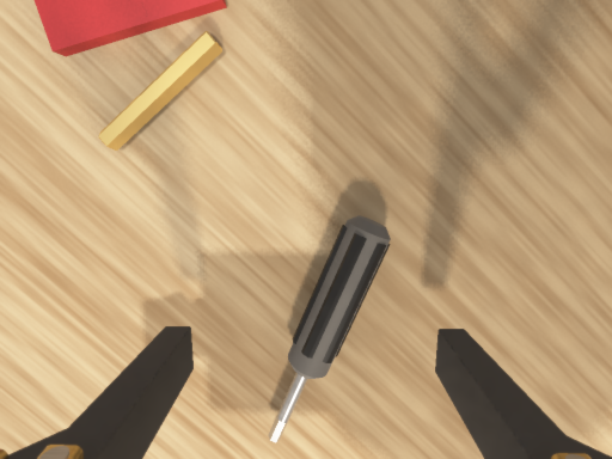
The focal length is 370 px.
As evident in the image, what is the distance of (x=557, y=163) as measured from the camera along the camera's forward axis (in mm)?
130

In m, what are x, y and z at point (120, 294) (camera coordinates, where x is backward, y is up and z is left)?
(-0.147, -0.026, 0.075)

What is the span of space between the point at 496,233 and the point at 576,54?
0.213 feet

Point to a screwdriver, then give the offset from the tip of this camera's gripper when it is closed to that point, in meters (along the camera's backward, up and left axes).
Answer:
(332, 307), offset (-0.005, 0.013, -0.007)

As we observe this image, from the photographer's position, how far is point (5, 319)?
151 millimetres

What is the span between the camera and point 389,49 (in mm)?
125

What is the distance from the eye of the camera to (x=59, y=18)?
121mm

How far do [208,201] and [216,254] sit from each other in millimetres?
21

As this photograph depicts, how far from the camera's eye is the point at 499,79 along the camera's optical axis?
0.12m

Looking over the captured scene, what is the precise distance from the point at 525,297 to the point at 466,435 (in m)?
0.06

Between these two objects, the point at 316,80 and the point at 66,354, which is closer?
the point at 316,80

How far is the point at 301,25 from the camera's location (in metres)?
0.12

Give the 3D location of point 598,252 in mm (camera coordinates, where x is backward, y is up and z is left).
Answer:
(-135, -9, -108)

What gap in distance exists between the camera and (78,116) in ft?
0.44

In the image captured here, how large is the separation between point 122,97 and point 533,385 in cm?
19.3

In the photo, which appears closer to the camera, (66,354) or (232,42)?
(232,42)

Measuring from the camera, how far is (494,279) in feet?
0.46
